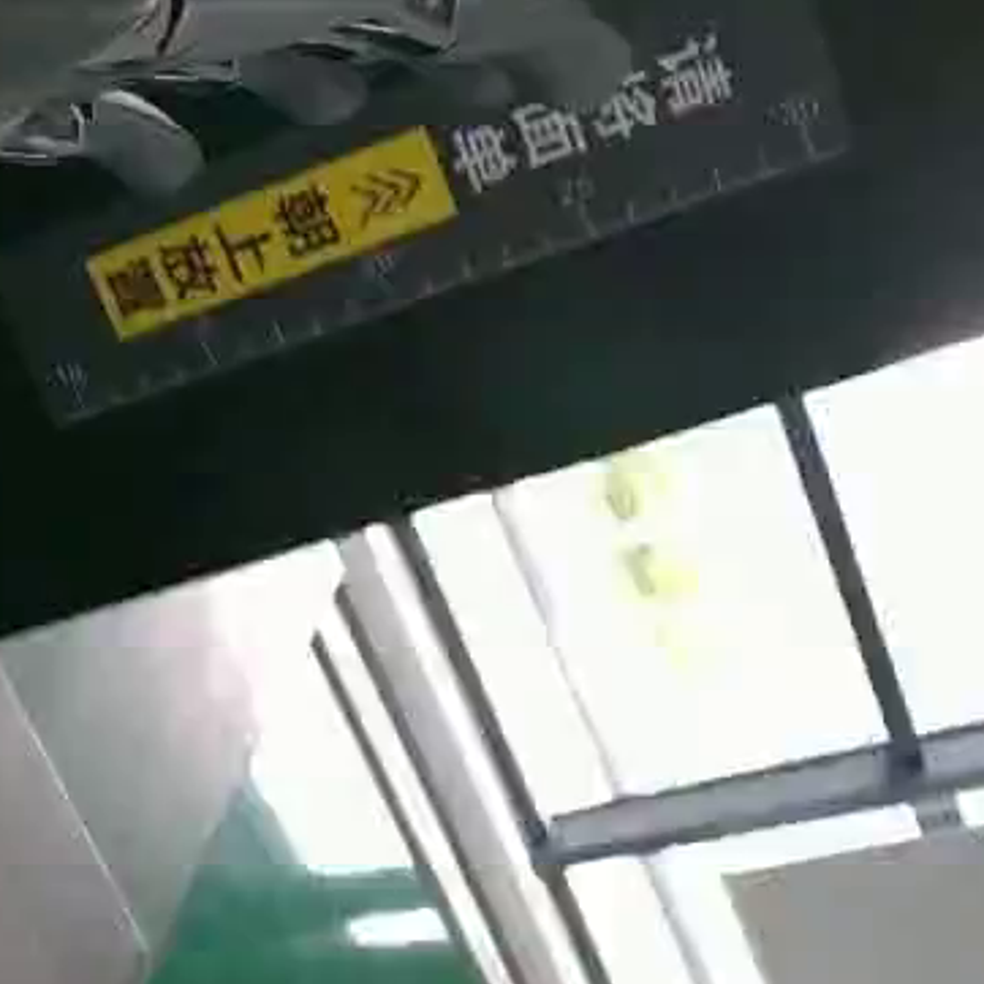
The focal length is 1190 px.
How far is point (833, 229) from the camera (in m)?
0.263
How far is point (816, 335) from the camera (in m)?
0.271
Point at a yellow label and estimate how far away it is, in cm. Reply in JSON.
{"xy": [365, 197], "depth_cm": 28.7}
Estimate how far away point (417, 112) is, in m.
0.278
